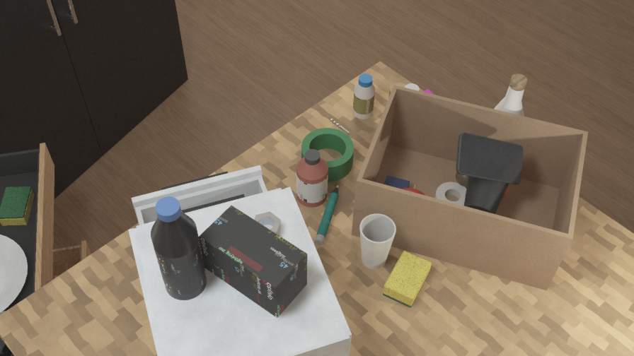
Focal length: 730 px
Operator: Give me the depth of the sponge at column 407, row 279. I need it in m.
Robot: 1.33
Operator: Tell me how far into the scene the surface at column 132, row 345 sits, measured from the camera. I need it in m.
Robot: 1.28
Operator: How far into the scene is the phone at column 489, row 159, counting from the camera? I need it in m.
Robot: 1.35
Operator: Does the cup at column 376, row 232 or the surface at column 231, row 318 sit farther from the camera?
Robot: cup at column 376, row 232
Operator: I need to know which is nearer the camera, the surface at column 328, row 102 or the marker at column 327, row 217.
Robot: marker at column 327, row 217
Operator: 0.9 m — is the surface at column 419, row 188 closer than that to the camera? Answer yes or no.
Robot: no
